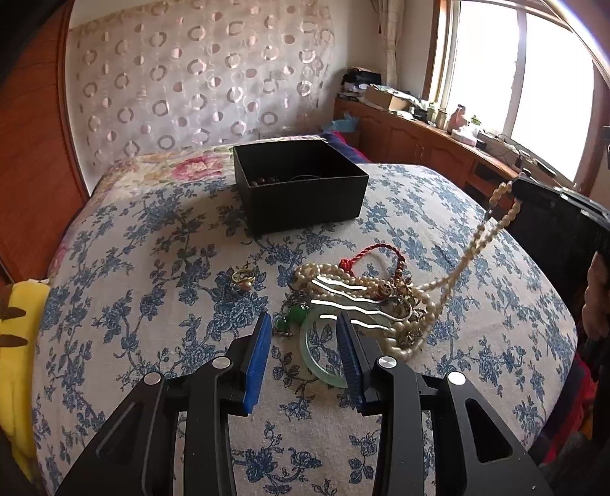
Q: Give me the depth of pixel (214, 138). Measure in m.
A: About 1.760 m.
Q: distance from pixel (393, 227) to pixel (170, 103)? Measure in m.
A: Roughly 2.034 m.
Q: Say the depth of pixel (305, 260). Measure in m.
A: That's 0.217 m.
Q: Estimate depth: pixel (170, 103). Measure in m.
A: Approximately 1.361 m.
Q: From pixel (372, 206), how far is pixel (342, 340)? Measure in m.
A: Just about 0.234 m.
